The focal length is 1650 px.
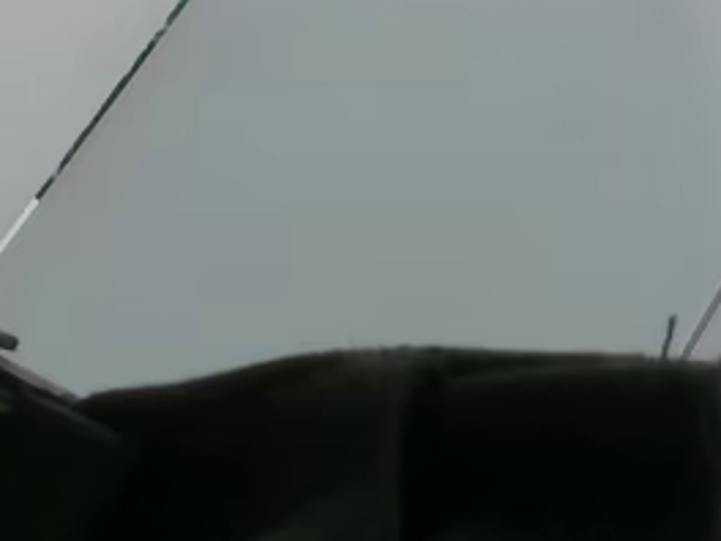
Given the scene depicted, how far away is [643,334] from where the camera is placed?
0.689 metres

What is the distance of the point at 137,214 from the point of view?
0.866 m

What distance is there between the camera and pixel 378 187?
803mm

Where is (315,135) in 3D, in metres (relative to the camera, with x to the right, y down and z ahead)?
(-0.023, -0.069, 0.842)

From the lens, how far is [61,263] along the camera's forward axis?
86.9cm

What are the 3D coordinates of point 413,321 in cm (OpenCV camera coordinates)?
(2.4, 2.3, 74.6)

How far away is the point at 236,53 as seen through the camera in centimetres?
90.4

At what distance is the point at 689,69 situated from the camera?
76.4 centimetres

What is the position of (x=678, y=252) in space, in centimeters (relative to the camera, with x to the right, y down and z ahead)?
(13.4, -0.7, 70.7)

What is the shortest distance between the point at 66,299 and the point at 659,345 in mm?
323

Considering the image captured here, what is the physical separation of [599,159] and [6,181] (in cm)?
32.5

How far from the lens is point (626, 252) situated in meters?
0.718

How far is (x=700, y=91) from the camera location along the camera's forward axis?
753mm

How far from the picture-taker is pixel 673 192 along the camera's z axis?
2.384 ft

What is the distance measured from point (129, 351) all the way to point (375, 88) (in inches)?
7.16
